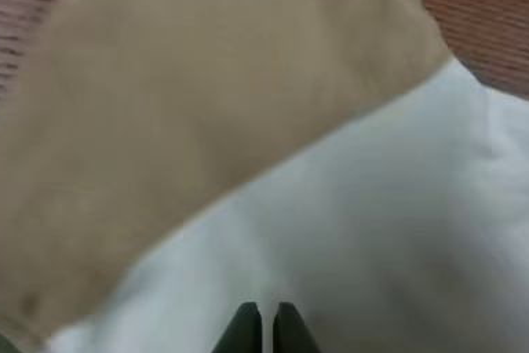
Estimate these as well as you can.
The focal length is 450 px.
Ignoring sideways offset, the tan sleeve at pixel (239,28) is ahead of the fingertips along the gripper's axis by 5.2 cm.
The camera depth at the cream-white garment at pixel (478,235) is 14.5 cm.
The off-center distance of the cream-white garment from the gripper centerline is 6.8 cm right.
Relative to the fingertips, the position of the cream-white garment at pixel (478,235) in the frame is higher.
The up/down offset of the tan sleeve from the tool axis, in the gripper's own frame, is 5.3 cm up.
